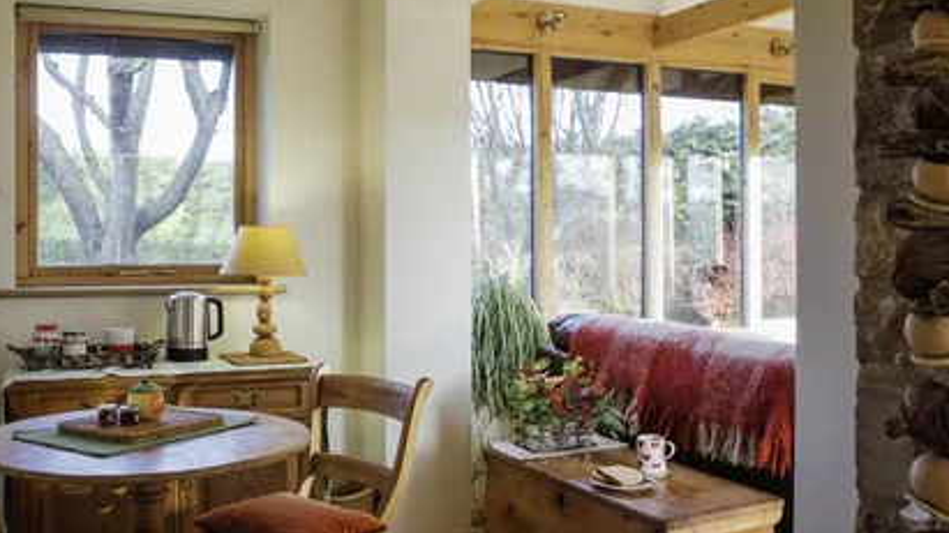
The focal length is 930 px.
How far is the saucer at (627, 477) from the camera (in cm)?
277.7
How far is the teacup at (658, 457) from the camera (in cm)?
290.2
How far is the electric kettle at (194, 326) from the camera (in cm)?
352.9
